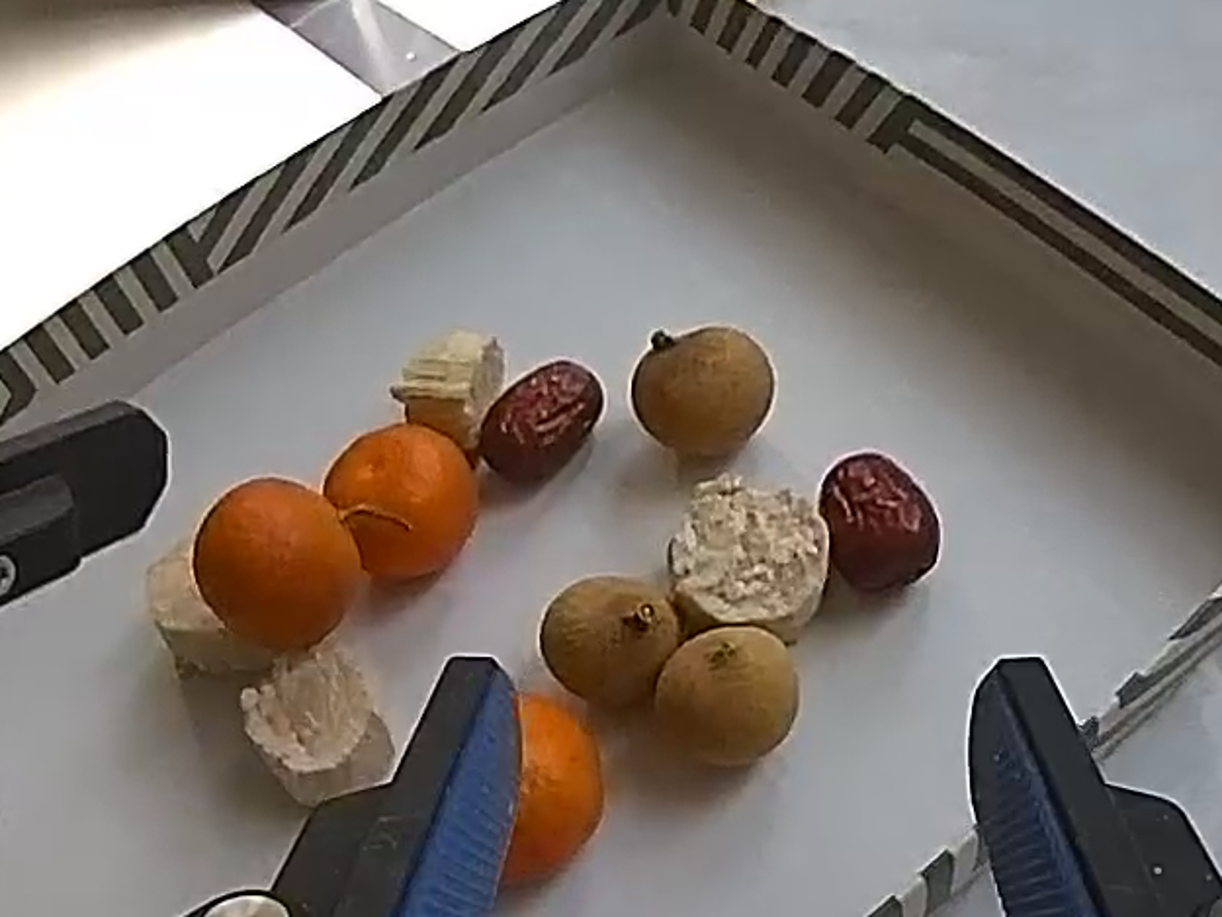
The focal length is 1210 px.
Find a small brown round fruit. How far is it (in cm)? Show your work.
Pixel: (732, 689)
Edge pixels: (654, 696), (796, 696)
Size in the image = 796 − 654 = 142 px
Actual size ≈ 2.4 cm
Distance from the camera = focal length × actual size / size in the image = 1210 × 2.4 / 142 = 20.5 cm
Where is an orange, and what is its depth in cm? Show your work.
Pixel: (405, 485)
Edge pixels: (371, 432), (445, 565)
Size in the image = √((445 − 371)² + (565 − 432)²) = 152 px
Actual size ≈ 3.0 cm
Distance from the camera = focal length × actual size / size in the image = 1210 × 3.0 / 152 = 23.9 cm
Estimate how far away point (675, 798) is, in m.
0.205
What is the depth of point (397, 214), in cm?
30.8
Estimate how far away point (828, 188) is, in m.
0.291
